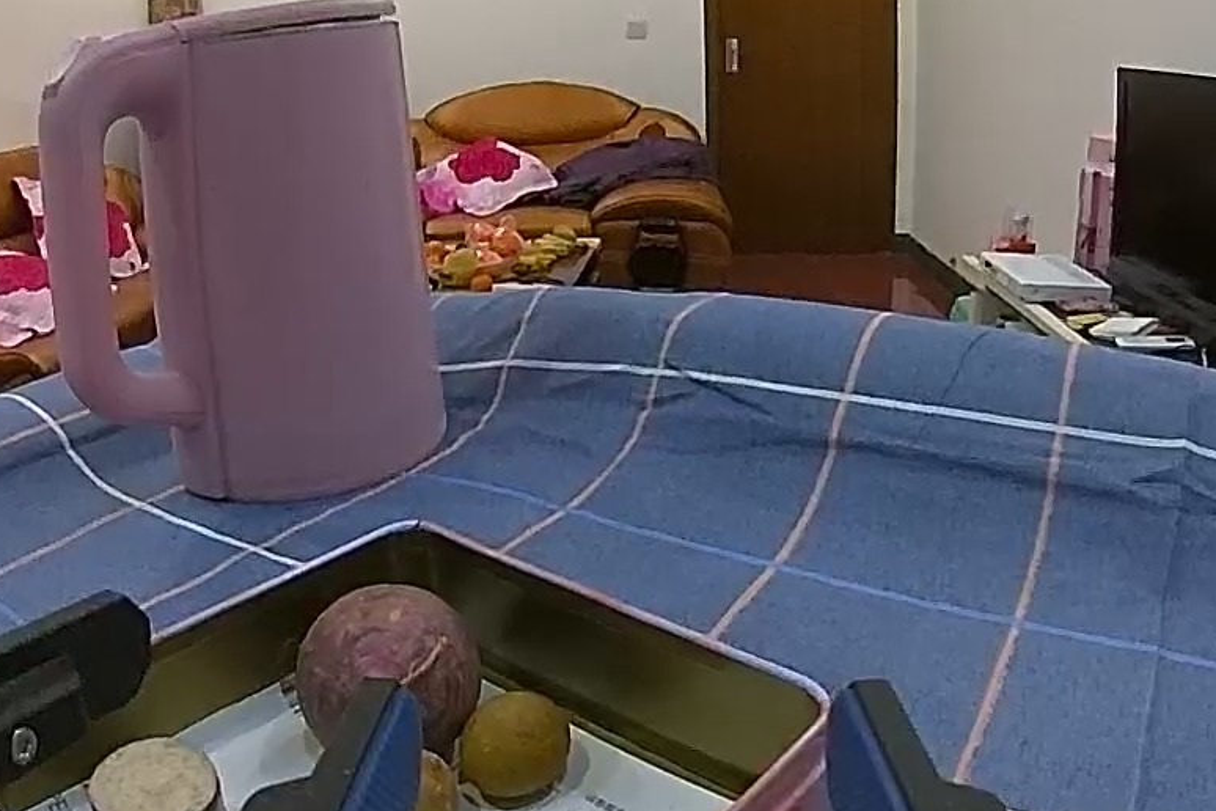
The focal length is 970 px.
Using a depth slice that isolates whichever of the kettle and the small yellow-brown round fruit seen at (514, 755) is nearer, would the slice contain the small yellow-brown round fruit seen at (514, 755)?
1: yes 2: no
Answer:
1
Which side of the image, right or left, is farther from the kettle?
1: left 2: right
Answer:
2
If the small yellow-brown round fruit seen at (514, 755) and the kettle were both pushed rightward across the camera's view, which of the kettle or the small yellow-brown round fruit seen at (514, 755) would be in the lead?
1: the kettle 2: the small yellow-brown round fruit
Answer:
2
First claim: the kettle is closer to the camera than the small yellow-brown round fruit seen at (514, 755). Second claim: the small yellow-brown round fruit seen at (514, 755) is closer to the camera than the kettle. Which should be rejected, the second claim or the first claim?
1: the second claim 2: the first claim
Answer:
2
